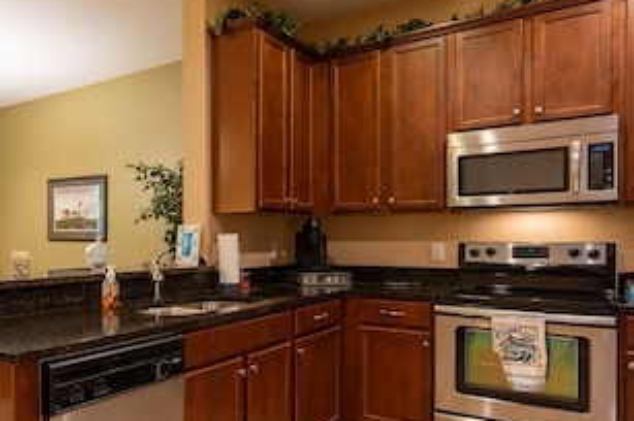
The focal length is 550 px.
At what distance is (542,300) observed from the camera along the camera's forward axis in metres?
3.33

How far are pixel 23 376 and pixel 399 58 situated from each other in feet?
10.4

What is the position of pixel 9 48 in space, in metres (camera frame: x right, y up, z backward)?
(-2.73, 1.46, -4.62)

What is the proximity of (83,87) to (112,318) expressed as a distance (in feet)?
15.0

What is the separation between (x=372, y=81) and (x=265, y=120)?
0.88m

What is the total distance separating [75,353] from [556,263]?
2.85 meters

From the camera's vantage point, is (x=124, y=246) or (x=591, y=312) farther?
(x=124, y=246)

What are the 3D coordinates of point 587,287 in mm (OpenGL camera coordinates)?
(1435, -460, -3510)

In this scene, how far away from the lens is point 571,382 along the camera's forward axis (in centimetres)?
306

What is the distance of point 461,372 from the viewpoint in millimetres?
3242

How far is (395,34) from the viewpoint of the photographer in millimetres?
3974

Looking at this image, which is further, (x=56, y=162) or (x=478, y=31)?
(x=56, y=162)

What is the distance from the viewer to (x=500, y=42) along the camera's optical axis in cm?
368

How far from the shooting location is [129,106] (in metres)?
5.64

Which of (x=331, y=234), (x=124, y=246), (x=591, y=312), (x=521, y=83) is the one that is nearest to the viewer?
(x=591, y=312)

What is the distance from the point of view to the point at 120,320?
2.11 meters

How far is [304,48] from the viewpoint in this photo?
393 centimetres

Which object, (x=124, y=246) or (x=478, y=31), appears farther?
(x=124, y=246)

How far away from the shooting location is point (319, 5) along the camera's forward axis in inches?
168

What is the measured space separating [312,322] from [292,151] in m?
1.16

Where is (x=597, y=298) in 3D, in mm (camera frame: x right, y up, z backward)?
(1470, -510, -3466)

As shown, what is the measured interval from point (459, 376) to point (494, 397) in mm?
193

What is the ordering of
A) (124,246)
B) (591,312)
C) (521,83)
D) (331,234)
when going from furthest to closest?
(124,246)
(331,234)
(521,83)
(591,312)
